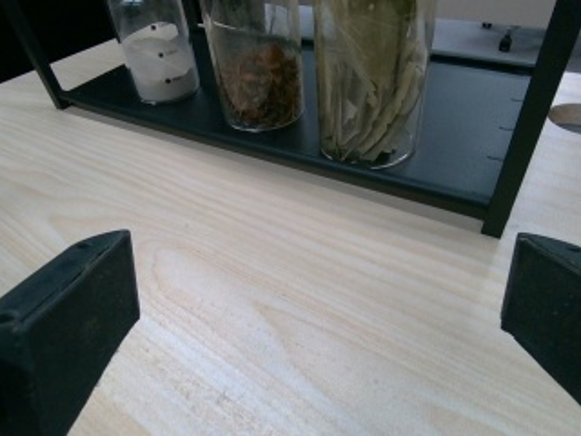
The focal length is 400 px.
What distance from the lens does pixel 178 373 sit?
166 millimetres

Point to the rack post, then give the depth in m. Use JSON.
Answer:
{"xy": [532, 117], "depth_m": 0.164}

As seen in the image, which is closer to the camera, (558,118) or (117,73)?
(558,118)

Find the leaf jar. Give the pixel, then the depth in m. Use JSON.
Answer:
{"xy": [373, 77], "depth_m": 0.210}

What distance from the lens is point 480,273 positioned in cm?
19.4

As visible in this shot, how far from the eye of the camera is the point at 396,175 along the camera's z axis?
0.758 ft

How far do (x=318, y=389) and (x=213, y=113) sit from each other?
0.779 feet

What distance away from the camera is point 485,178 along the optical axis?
23.1 cm

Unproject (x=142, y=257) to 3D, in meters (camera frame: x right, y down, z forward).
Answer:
(-0.083, 0.022, 0.218)

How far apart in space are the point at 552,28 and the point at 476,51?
220.9 centimetres

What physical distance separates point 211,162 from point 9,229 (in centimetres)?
13.6

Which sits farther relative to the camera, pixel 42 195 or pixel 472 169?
pixel 42 195

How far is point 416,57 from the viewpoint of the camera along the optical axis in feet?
0.69

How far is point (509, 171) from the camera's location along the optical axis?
0.18 meters

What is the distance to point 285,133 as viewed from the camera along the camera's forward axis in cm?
28.8

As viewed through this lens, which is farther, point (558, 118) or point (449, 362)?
point (558, 118)

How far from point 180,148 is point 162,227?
9.0 centimetres

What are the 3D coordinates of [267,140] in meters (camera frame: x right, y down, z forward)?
(-0.016, -0.055, 0.283)

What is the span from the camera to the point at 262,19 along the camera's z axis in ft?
0.80
